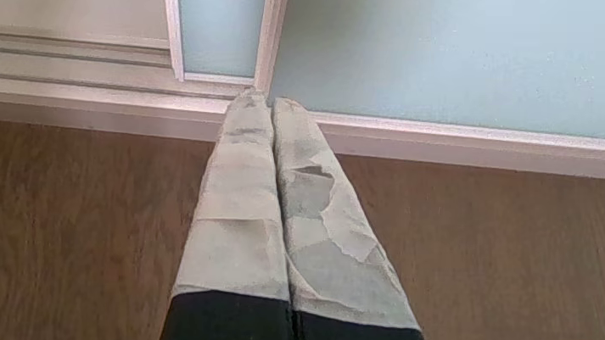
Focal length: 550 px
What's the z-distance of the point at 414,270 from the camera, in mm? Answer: 786
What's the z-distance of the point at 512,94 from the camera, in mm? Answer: 699
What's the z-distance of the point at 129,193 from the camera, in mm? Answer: 732
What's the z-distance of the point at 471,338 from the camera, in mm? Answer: 765
